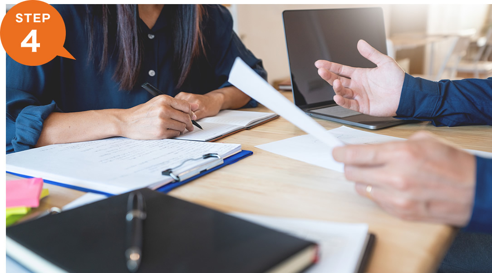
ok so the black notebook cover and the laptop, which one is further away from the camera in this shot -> laptop
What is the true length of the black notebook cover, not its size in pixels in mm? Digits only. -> 241
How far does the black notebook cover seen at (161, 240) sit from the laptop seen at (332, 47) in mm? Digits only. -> 612
